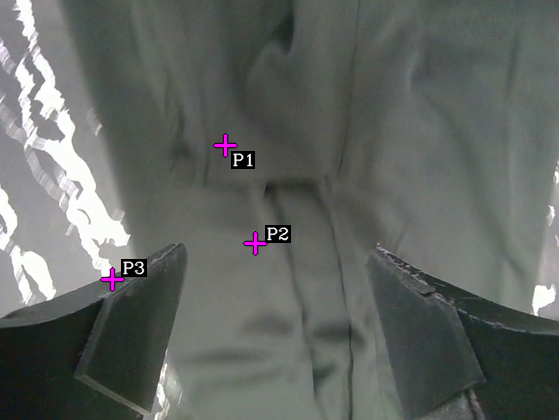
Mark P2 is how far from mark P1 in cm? 5.7 cm.
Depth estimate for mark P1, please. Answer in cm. 17.5 cm.
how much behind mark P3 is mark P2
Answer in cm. 9.0 cm.
